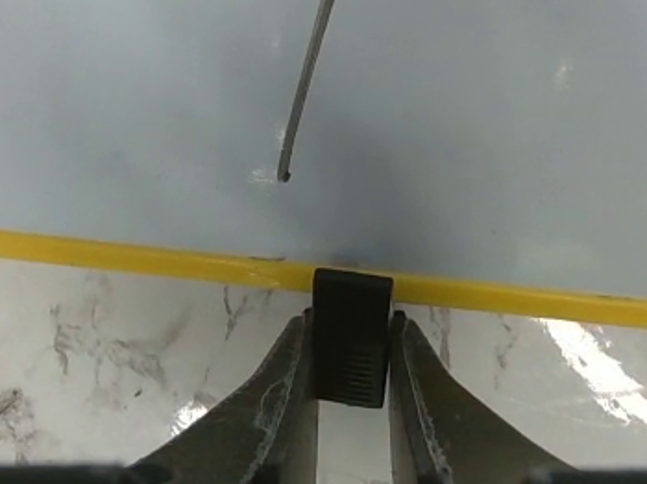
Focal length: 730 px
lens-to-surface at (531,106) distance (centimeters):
14.8
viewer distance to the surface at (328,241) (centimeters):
15.4
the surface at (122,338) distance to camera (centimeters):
16.0
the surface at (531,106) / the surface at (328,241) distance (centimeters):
5.1
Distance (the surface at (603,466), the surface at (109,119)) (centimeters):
13.0
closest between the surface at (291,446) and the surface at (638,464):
surface at (291,446)
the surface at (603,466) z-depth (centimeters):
15.1
